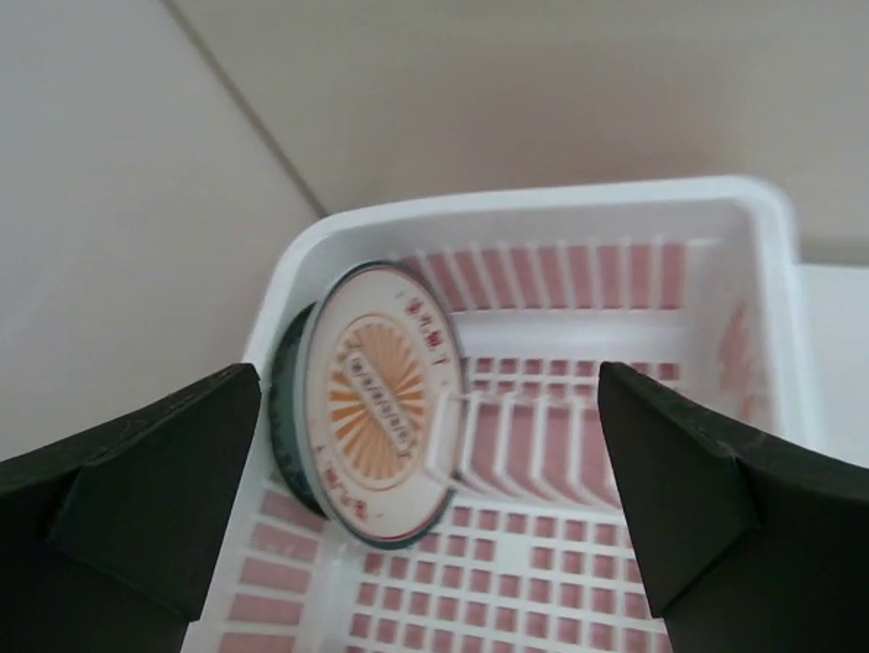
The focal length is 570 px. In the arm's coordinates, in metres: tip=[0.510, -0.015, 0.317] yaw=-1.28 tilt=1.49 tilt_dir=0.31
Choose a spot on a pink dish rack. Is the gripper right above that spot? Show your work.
Pink dish rack: at (667, 275)
Where the gripper would land: (547, 571)
Gap right in the image ~ 0.105 m
Gap up in the image ~ 0.163 m
Image right, in the arm's axes = (cos(yaw), sin(yaw)) = (cos(-1.28), sin(-1.28)) = (0.287, -0.958)
Image up, in the arm's axes = (-sin(yaw), cos(yaw)) = (0.958, 0.287)
Move = gap right * image right + gap up * image up = 0.105 * (0.287, -0.958) + 0.163 * (0.958, 0.287) = (0.186, -0.054) m
Target = tip + move = (0.510, -0.015) + (0.186, -0.054) = (0.696, -0.069) m
Length of the move = sqrt(0.186**2 + (-0.054)**2) = 0.194 m
Lined up (within 0.02 m)? 0.194 >= 0.02, so no
